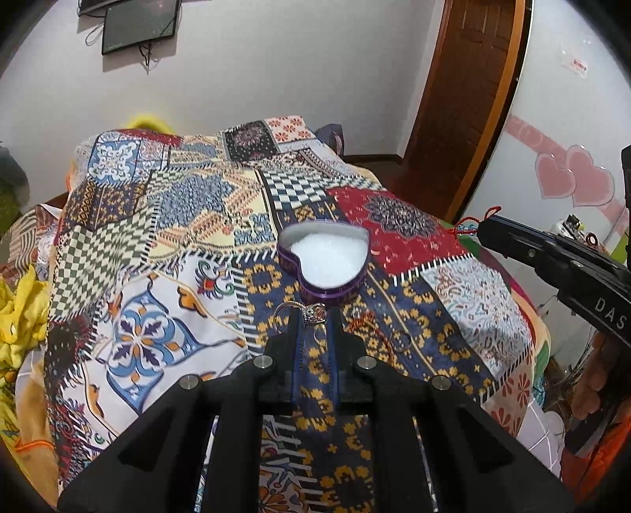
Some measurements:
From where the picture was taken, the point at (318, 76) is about 124.6 cm away.
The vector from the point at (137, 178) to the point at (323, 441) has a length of 57.0 cm.
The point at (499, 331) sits 20.1 cm from the camera.
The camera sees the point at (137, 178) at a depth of 40.9 cm.
